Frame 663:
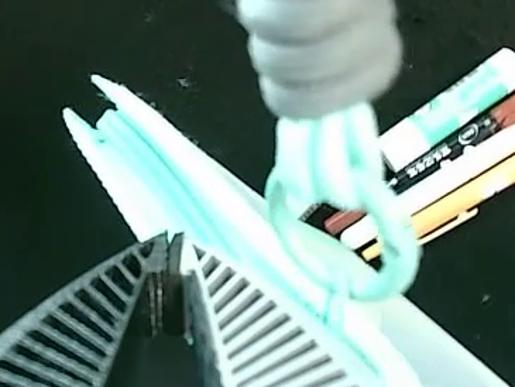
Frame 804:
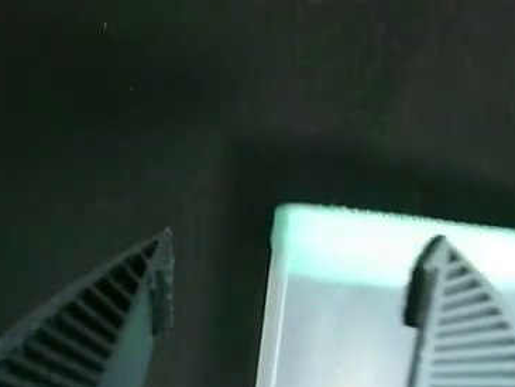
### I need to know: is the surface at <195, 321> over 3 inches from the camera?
Yes

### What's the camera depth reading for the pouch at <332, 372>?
That's 8.2 inches.

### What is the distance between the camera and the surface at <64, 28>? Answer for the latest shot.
9.1 inches.

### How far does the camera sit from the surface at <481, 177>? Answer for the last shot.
8.5 inches, roughly.

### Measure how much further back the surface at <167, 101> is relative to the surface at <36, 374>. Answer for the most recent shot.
About 5.1 inches further away.

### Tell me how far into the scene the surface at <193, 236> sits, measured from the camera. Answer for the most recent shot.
Roughly 8.5 inches from the viewpoint.

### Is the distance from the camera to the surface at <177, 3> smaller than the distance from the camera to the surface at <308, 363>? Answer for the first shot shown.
No

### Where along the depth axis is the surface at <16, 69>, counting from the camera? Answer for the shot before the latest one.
Estimated at 15.6 inches.

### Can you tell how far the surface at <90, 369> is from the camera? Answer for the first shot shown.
Roughly 3.8 inches.

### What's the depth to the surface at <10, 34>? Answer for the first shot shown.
About 15.8 inches from the camera.

